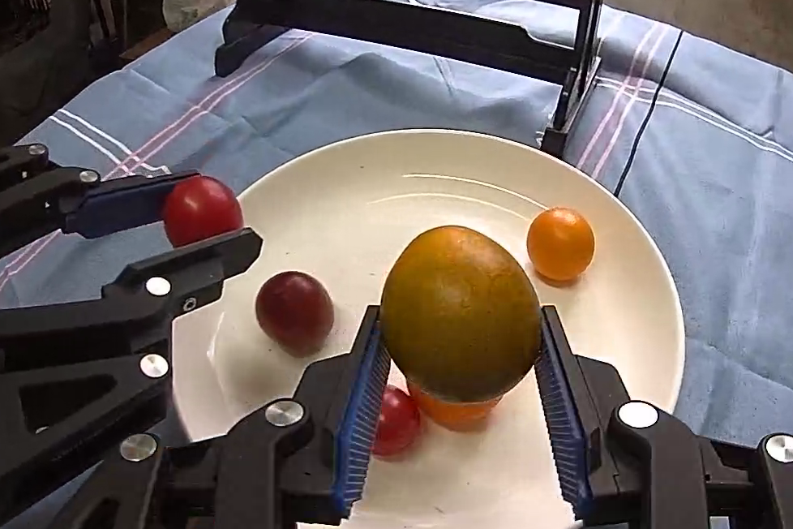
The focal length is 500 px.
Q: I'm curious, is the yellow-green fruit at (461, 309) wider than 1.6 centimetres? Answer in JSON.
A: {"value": true}
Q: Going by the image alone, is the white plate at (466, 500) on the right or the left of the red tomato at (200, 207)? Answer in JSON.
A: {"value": "right"}
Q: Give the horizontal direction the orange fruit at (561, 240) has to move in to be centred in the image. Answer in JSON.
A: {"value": "left"}
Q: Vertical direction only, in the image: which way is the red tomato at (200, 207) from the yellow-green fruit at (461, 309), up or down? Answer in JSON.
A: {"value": "up"}
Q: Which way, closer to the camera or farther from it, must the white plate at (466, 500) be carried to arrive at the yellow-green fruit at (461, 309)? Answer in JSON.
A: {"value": "closer"}
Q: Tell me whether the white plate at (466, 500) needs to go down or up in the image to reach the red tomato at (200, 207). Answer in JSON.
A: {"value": "up"}
